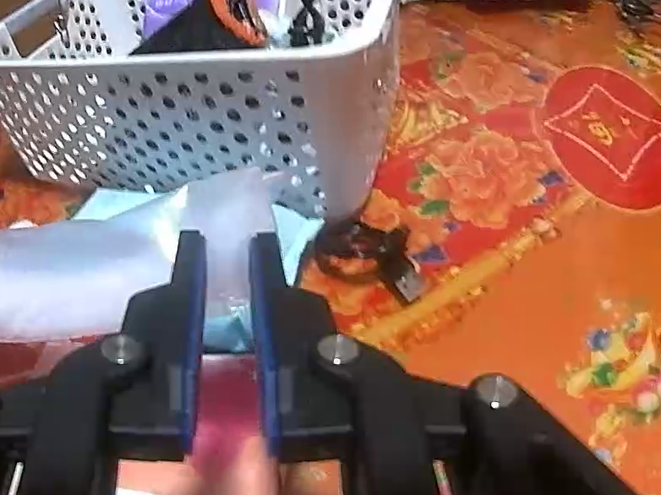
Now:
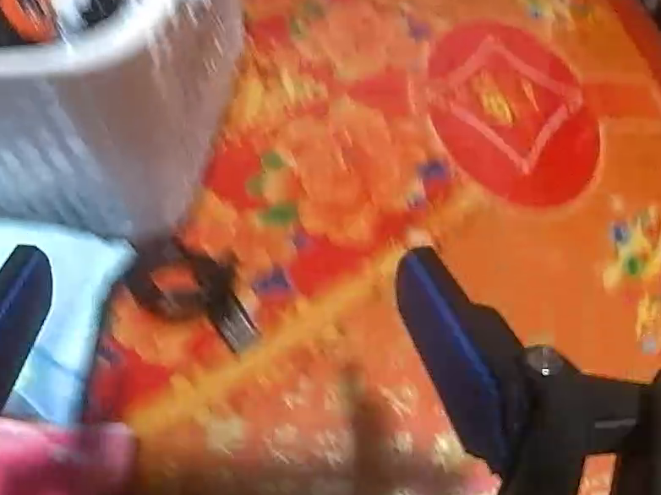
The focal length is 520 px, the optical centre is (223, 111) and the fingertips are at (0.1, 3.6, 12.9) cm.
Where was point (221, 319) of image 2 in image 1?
[397, 277]
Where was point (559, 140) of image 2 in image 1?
[651, 159]
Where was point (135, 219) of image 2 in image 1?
[327, 203]
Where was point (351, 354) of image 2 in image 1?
[493, 308]
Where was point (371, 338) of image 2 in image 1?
[508, 296]
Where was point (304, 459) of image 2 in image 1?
[461, 385]
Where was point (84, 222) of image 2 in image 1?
[285, 202]
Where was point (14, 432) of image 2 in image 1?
[222, 362]
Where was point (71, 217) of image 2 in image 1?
[275, 198]
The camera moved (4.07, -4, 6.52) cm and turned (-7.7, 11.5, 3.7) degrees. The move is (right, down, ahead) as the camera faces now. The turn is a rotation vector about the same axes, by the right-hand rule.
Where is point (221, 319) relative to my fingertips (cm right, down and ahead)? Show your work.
Same point in image 1: (397, 277)
Lens distortion: significant, but it mostly cancels in the depth
Corrected for the turn = (397, 277) rotated by (7.7, -11.5, -3.7) degrees = (291, 190)
Parallax in y = 190 - 319 = -129 px
Pixels from centre = 190 - 111 = 79 px
Depth = (focal length · move down - pixels from centre · move ahead) / parallax = (520 · (-4) - 79 · 6.52) / (-129) = (-2080 - 515.08) / (-129) = -2595.08 / (-129) = 20.1 cm
Right of the camera ≈ -0.1 cm
Down from the camera ≈ 8.6 cm
From the fingertips = (right, down, depth) - fingertips = (-0.1, 8.6, 20.1) - (0.1, 3.6, 12.9) = (-0.2, 5.0, 7.2) cm
Between the fingers? no
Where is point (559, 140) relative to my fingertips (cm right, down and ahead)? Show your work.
Same point in image 1: (651, 159)
Lens distortion: significant, but it mostly cancels in the depth
Corrected for the turn = (651, 159) rotated by (7.7, -11.5, -3.7) degrees = (499, 66)
Parallax in y = 66 - 140 = -74 px
Pixels from centre = 66 - 111 = -45 px
Depth = (focal length · move down - pixels from centre · move ahead) / parallax = (520 · (-4) - (-45) · 6.52) / (-74) = (-2080 - (-293.4)) / (-74) = -1786.6 / (-74) = 24.1 cm
Right of the camera ≈ 18.3 cm
Down from the camera ≈ 1.6 cm
From the fingertips = (right, down, depth) - fingertips = (18.3, 1.6, 24.1) - (0.1, 3.6, 12.9) = (18.2, -2.0, 11.2) cm
Between the fingers? no
